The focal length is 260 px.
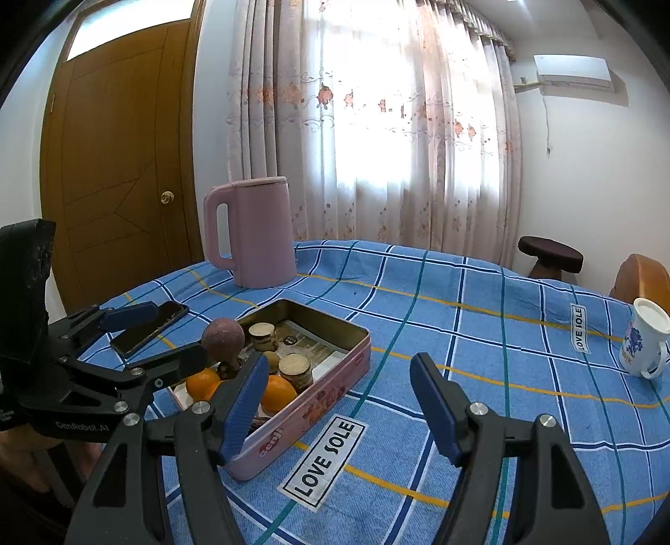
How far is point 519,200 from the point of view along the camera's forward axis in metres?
1.870

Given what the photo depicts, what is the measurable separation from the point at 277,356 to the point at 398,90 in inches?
58.55

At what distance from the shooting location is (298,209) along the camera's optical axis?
111.8cm

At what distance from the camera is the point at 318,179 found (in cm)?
111.2

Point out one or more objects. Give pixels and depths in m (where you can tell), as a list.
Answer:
- white mug (642, 341)
- pink kettle (251, 230): 0.460 m
- purple fruit (222, 338): 0.238 m
- pink metal tin (335, 369): 0.227 m
- black phone (151, 327): 0.348 m

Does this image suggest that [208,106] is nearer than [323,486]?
No

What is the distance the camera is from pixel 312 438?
20.2 centimetres

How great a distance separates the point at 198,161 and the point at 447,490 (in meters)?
1.258

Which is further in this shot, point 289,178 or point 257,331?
point 289,178

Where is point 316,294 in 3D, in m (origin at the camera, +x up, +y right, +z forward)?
(-0.010, -0.038, 0.468)

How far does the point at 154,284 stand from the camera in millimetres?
448

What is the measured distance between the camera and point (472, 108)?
1.354m

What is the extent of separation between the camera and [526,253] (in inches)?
62.75

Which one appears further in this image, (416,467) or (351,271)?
(351,271)

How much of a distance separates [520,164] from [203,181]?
248.2cm

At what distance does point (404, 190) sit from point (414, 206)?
4.36 inches

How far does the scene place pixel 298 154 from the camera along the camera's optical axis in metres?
1.009

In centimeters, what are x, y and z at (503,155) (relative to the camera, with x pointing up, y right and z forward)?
(112.1, 140.2, 161.9)
